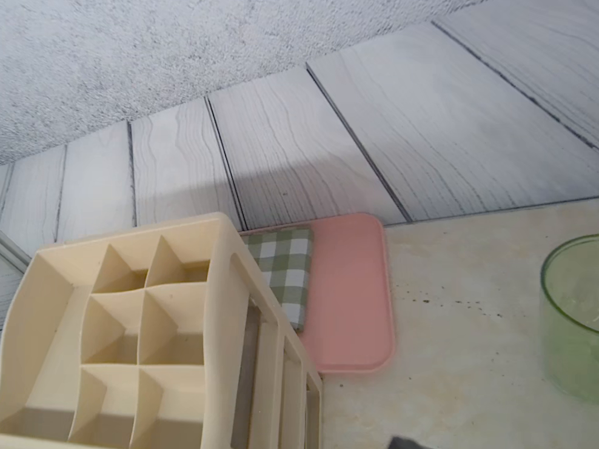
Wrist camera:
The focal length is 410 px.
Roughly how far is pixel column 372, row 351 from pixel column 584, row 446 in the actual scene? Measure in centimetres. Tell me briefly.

About 17.7 cm, straight-line.

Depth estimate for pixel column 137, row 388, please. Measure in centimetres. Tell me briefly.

About 27.6 cm.

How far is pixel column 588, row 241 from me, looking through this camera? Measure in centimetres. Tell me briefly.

Close to 38.2 cm.

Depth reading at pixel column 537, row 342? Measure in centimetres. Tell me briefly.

It's roughly 47.7 cm from the lens.

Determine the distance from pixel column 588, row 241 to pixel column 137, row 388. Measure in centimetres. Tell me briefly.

Best guess: 35.8 cm.

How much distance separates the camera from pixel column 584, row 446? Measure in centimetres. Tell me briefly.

The depth is 41.9 cm.

